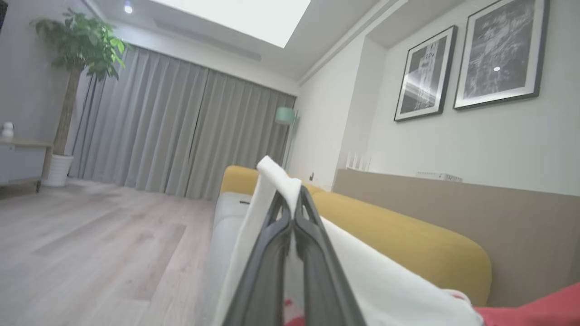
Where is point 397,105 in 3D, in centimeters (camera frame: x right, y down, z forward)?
(89.0, -56.4, 181.8)

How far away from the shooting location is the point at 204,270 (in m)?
1.442

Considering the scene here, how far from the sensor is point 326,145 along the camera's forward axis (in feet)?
7.644

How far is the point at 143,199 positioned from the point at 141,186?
655 millimetres

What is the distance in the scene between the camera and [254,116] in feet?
12.262

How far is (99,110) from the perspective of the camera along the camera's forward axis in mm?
3064

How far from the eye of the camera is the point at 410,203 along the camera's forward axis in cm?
120.6

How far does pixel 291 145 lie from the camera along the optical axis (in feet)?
11.845

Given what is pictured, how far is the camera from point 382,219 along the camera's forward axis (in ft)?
3.298

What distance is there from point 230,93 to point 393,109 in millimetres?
2629

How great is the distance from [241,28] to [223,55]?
0.877 meters

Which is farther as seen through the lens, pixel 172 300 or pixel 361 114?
pixel 361 114

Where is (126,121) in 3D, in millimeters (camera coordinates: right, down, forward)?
(-2406, -767, 3183)

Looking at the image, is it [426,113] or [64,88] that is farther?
[64,88]

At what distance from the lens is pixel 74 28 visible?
221.7cm

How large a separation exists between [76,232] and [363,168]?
2332 mm

